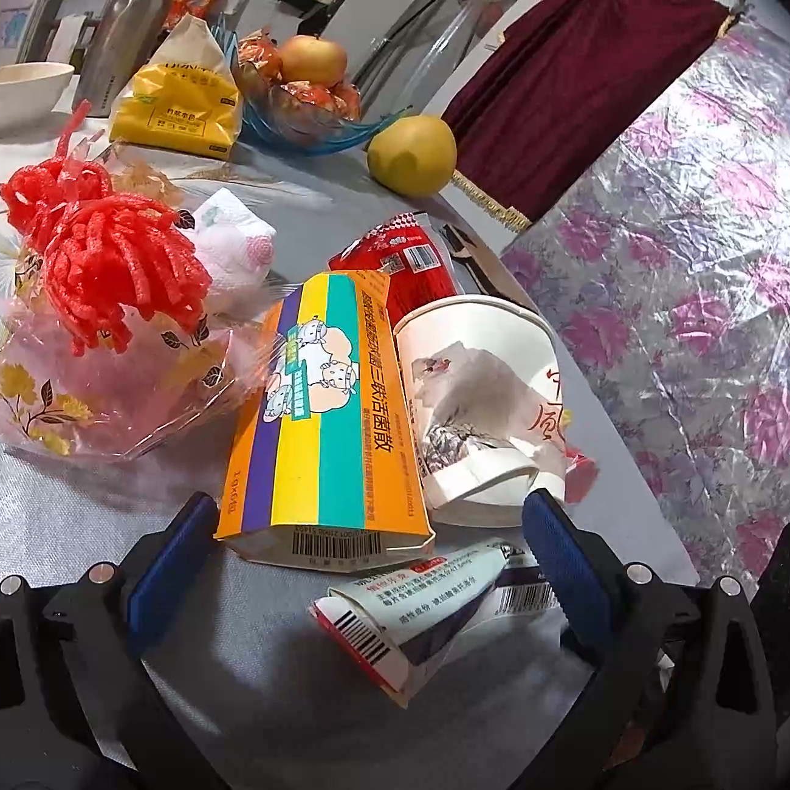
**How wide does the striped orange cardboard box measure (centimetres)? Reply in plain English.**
About 5.7 cm across.

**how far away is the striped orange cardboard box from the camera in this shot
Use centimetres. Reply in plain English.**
About 10.6 cm.

